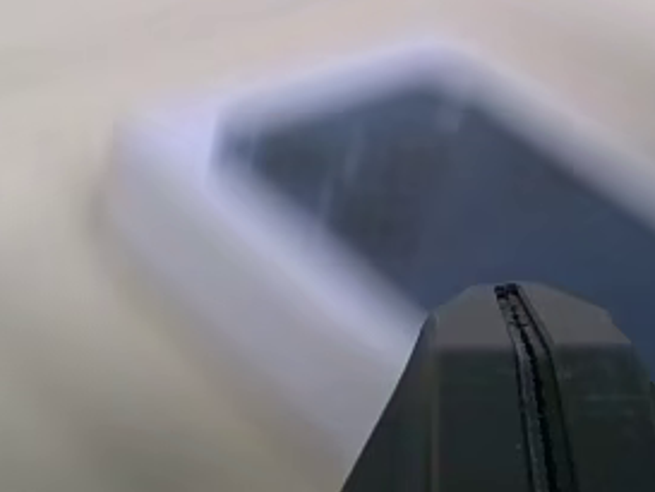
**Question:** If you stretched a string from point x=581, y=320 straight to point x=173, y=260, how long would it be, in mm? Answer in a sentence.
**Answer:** The estimated distance from point x=173, y=260 to point x=581, y=320 is 110mm.

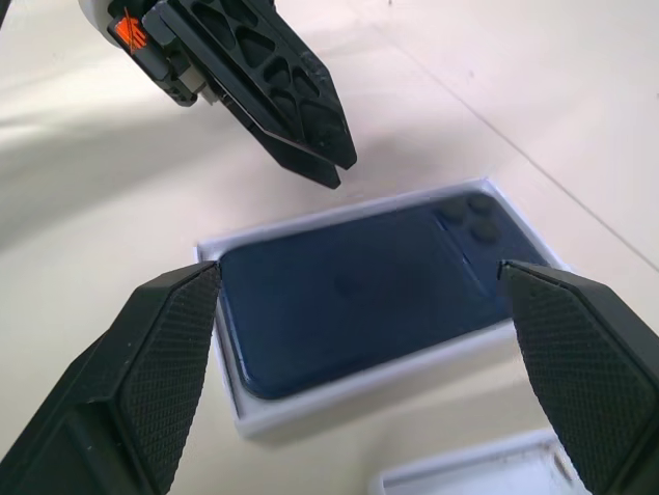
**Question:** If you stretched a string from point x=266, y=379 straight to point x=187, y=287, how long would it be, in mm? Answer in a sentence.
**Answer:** The estimated distance from point x=187, y=287 to point x=266, y=379 is 93mm.

